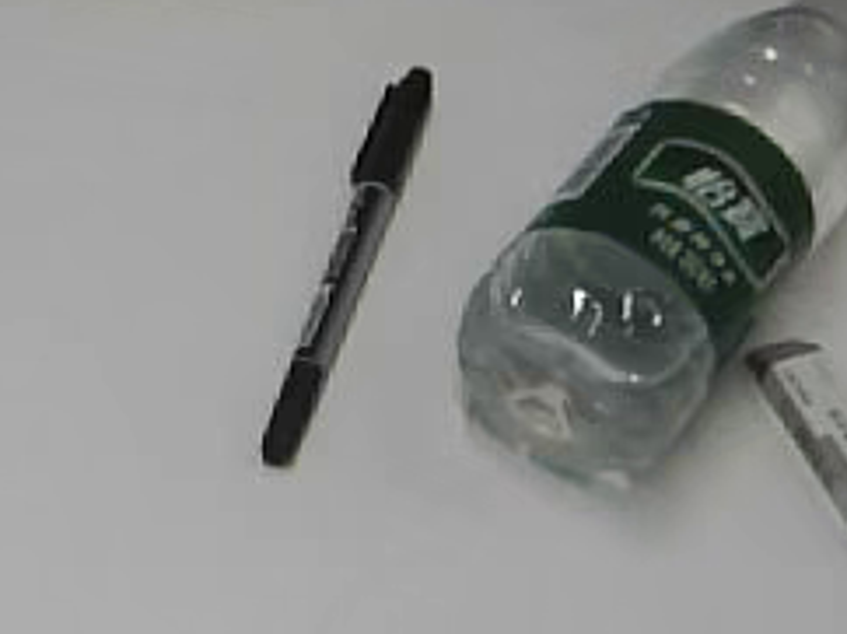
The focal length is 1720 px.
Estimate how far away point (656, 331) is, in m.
0.389
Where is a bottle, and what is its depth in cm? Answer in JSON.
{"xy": [610, 309], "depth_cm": 39.1}
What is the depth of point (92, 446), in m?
0.425
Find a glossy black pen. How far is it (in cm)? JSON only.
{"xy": [386, 159], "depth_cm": 47.1}
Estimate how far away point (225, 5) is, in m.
0.520
